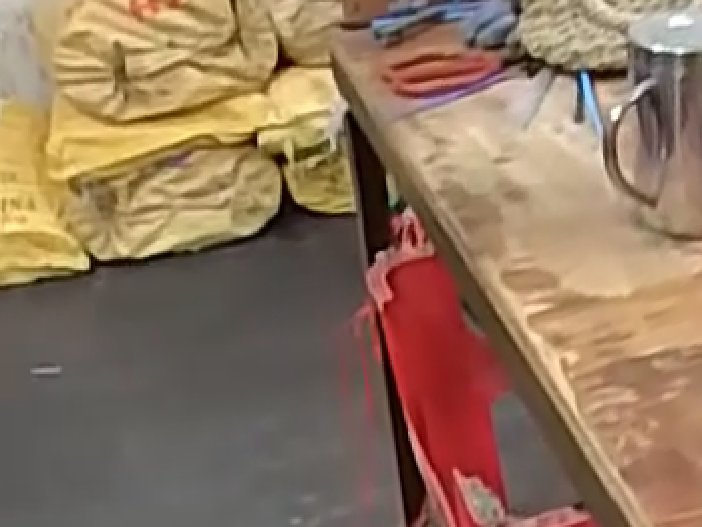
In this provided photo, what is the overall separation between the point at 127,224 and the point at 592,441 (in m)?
1.884

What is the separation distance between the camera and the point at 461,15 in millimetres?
1163

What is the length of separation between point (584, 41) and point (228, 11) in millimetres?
1391

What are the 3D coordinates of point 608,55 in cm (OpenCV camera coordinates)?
(19.8, -16.1, 97.9)

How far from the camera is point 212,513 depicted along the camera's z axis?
178.7 cm

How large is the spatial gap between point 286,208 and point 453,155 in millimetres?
1643

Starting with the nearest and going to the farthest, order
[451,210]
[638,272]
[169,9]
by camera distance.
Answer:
1. [638,272]
2. [451,210]
3. [169,9]

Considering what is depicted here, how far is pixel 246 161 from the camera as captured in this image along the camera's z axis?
2.404 m

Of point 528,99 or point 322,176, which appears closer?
point 528,99

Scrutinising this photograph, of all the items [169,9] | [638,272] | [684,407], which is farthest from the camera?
[169,9]

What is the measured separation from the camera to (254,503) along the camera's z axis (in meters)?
1.765

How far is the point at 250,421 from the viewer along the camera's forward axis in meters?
1.840

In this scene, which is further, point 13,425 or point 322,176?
point 322,176

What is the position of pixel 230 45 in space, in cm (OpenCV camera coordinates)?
(-21.4, -39.1, 233.8)

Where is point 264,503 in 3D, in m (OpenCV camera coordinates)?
(-0.112, 0.317, 1.760)

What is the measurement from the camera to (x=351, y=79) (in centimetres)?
108.6

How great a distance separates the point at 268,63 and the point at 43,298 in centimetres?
60.1

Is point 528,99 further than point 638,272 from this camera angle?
Yes

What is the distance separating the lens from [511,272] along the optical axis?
73.2 centimetres

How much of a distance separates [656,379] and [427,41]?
56.4cm

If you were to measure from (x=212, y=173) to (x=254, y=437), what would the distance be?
2.350 feet

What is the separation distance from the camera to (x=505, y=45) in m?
1.057

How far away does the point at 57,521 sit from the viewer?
185.5 cm
